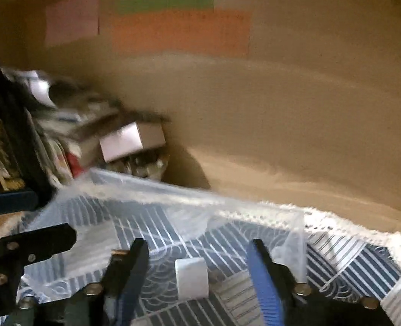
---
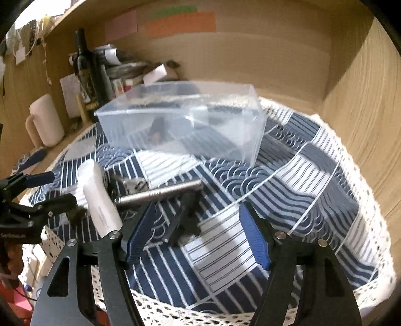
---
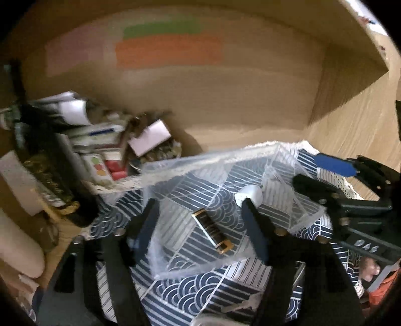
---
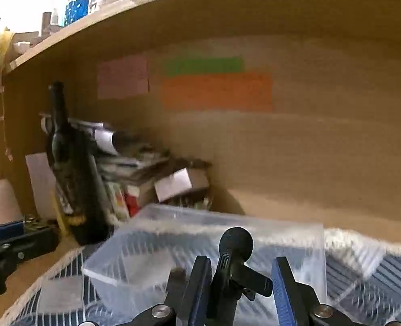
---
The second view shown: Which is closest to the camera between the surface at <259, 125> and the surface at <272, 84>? The surface at <259, 125>, by the look of it.
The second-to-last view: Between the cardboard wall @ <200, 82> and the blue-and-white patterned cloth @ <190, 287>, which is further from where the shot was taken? That's the cardboard wall.
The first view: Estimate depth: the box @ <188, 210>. Maybe 29.9 cm.
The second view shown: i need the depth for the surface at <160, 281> 10.5 cm from the camera.
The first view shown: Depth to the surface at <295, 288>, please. I'd estimate 7.2 cm.
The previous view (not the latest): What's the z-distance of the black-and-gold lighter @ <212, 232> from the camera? The camera is 19.9 cm from the black-and-gold lighter @ <212, 232>.
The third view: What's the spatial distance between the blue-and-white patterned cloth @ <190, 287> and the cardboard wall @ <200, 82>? Roughly 33.9 cm in a straight line.
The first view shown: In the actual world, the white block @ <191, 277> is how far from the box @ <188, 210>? Best guess: 11.3 cm.
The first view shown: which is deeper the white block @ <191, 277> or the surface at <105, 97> The surface at <105, 97>, it's more distant.
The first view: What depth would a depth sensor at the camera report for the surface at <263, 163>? Somewhere near 32.5 cm.
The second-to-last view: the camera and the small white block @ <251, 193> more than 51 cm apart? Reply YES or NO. NO
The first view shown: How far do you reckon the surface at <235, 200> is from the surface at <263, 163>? My estimate is 7.7 cm.
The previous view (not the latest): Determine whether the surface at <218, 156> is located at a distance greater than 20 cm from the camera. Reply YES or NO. YES
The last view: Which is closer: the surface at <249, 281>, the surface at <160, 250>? That would be the surface at <249, 281>.
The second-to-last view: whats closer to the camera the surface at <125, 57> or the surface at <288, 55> The surface at <125, 57> is closer to the camera.
